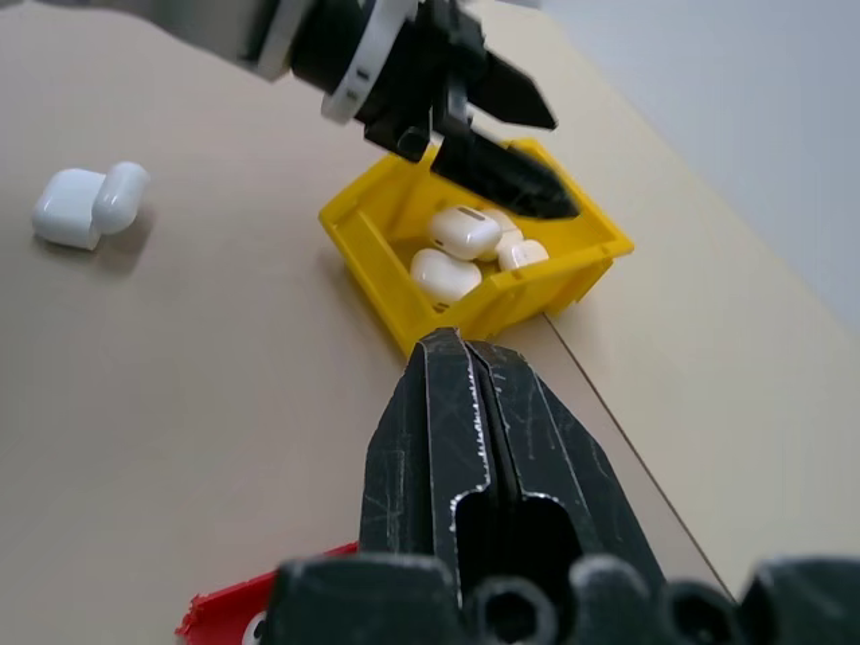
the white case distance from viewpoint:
37.8 centimeters
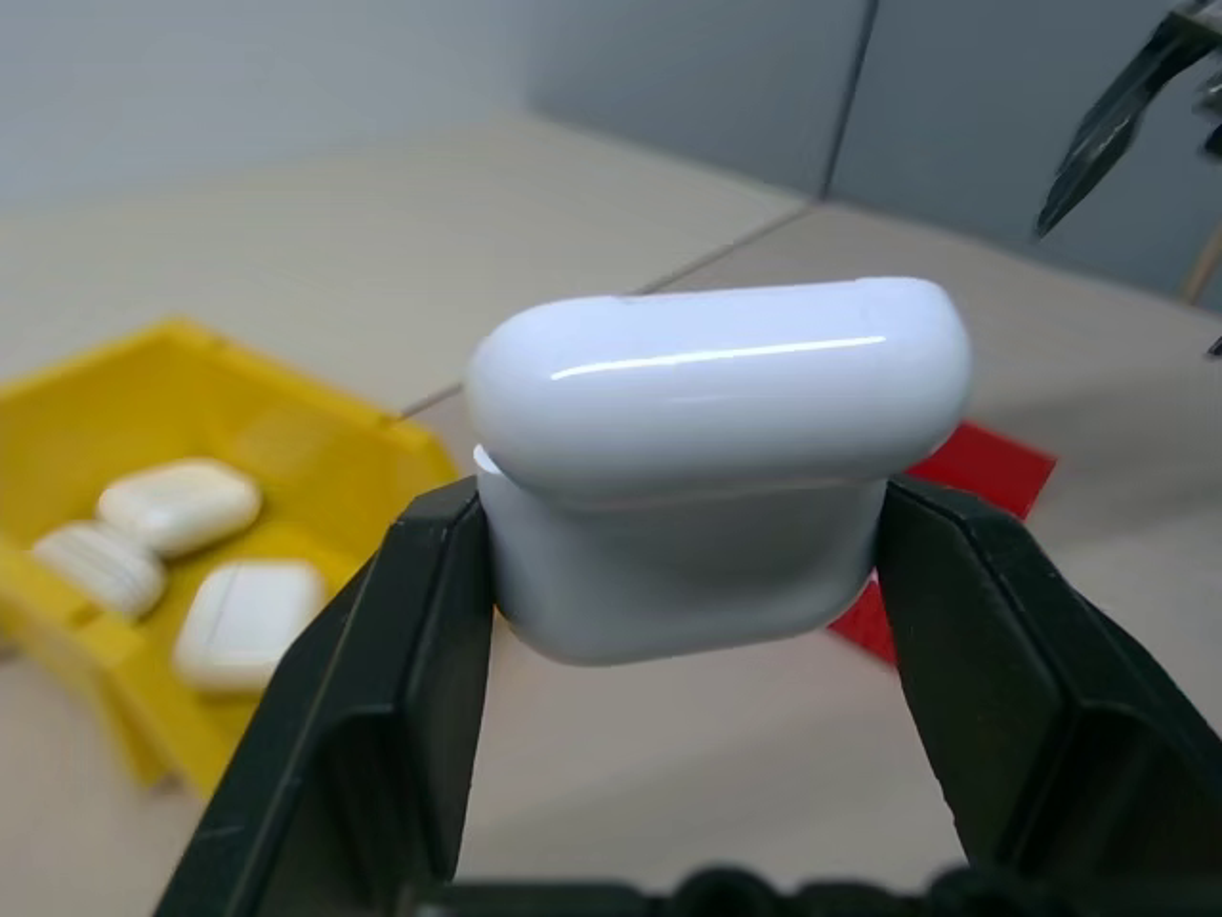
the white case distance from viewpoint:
7.2 centimeters
